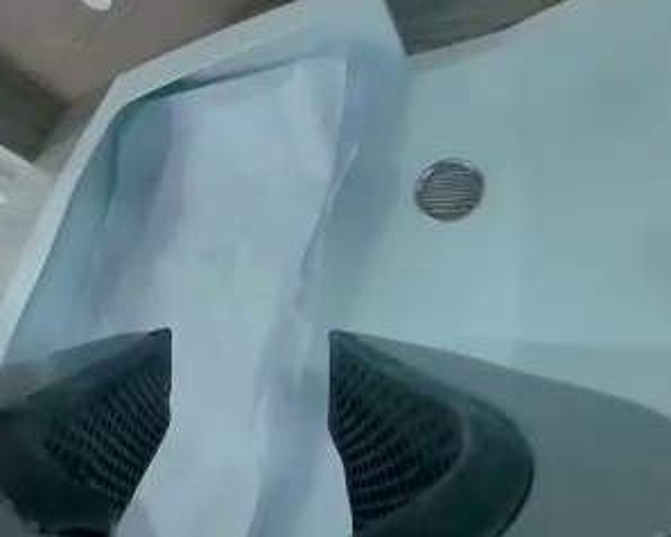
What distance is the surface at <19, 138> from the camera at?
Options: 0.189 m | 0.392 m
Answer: 0.392 m
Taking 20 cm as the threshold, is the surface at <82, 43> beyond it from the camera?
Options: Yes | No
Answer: Yes
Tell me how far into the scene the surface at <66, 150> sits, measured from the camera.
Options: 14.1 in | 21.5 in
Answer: 14.1 in
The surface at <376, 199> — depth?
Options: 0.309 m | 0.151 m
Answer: 0.151 m
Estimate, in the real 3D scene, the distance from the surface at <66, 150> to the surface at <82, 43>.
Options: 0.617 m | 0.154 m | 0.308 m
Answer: 0.154 m
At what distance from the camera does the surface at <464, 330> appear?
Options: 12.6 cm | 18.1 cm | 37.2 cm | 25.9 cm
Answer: 12.6 cm
